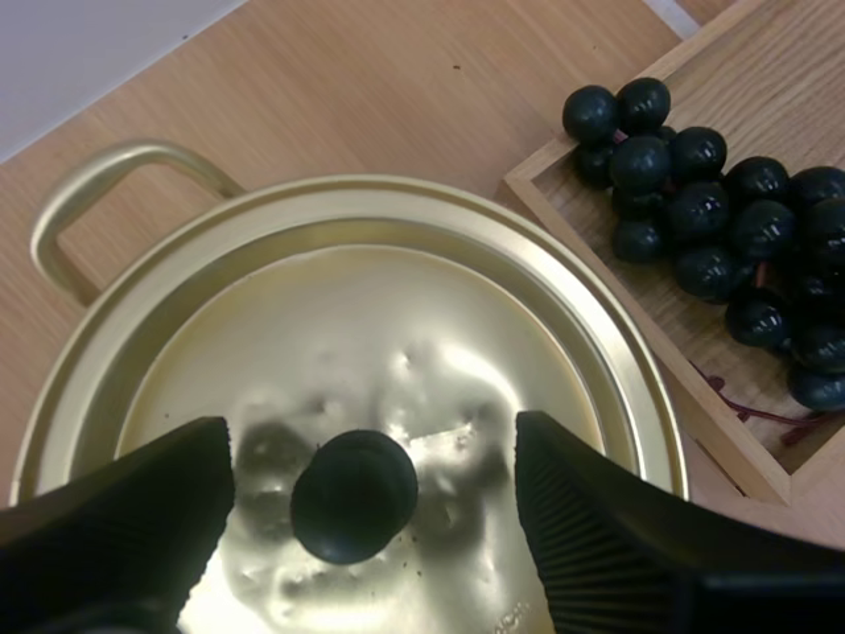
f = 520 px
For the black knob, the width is 3 cm.
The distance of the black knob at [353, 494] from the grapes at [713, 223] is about 15 cm.
